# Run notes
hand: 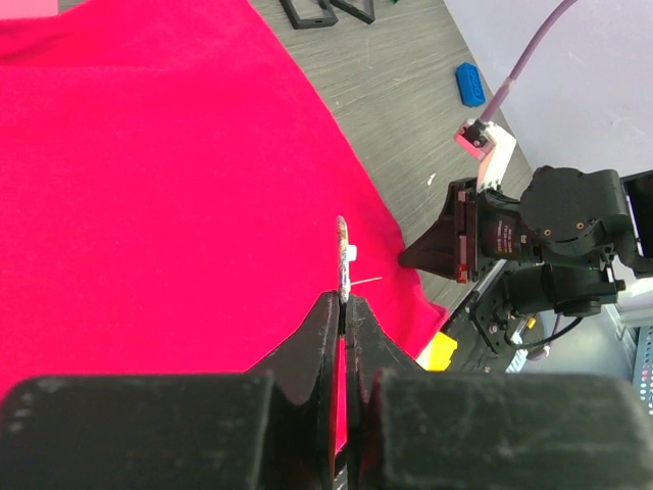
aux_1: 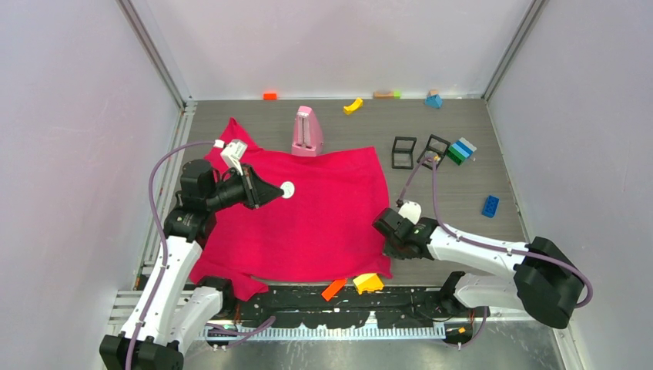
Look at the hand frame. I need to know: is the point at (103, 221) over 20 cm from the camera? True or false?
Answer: True.
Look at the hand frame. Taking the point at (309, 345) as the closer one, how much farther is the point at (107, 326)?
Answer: Roughly 21.9 cm.
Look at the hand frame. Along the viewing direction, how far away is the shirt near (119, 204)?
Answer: Roughly 33.9 cm.
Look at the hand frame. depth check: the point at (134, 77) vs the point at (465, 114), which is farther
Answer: The point at (465, 114).
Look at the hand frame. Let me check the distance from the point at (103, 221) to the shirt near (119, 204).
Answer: Roughly 1.7 cm.
